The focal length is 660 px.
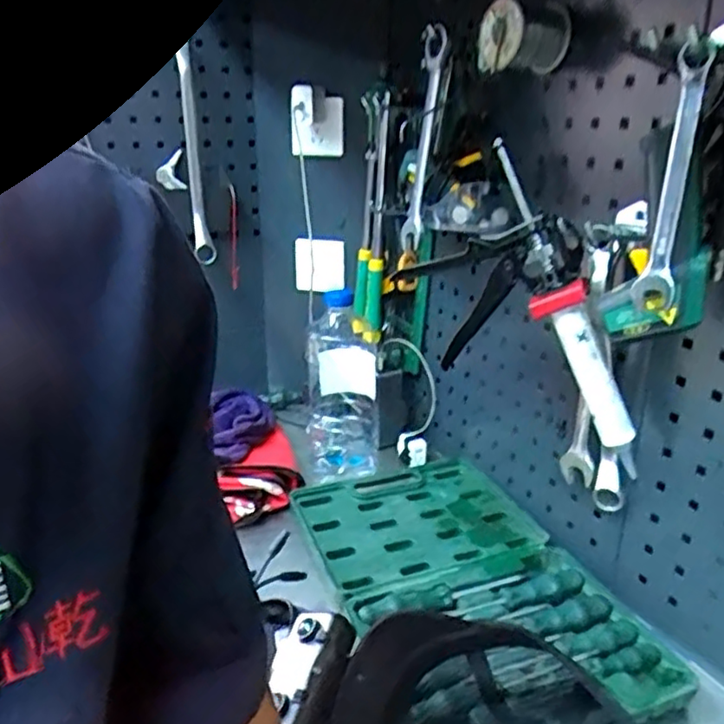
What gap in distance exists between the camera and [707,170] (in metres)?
0.510

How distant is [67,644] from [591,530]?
2.155 feet

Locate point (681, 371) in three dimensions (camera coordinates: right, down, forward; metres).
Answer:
(0.293, 0.009, 0.603)

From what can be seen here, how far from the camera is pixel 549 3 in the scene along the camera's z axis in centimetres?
61.3

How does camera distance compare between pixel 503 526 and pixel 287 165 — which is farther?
pixel 287 165

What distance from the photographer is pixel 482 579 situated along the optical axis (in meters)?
0.709

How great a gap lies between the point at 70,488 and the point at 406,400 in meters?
0.838

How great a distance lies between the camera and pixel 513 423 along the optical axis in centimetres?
84.7

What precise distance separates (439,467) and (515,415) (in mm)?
159

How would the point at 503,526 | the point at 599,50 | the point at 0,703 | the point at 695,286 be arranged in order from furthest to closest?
the point at 503,526, the point at 599,50, the point at 695,286, the point at 0,703

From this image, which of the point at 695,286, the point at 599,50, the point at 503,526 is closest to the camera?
the point at 695,286

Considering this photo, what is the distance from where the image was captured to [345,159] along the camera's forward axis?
3.327ft

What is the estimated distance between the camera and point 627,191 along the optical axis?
59.6 cm

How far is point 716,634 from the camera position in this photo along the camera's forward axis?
1.997ft

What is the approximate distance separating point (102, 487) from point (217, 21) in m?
0.927

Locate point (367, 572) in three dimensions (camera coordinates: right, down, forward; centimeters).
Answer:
(0.6, 23.5, 73.4)

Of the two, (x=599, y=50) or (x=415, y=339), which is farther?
(x=415, y=339)

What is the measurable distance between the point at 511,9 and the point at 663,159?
22.9 cm

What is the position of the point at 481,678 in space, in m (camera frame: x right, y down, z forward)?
(0.097, 0.256, 0.530)

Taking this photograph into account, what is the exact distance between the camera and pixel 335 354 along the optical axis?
88.0 centimetres

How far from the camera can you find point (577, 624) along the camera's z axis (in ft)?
2.132

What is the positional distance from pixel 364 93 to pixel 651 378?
0.529m

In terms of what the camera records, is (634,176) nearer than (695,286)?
No
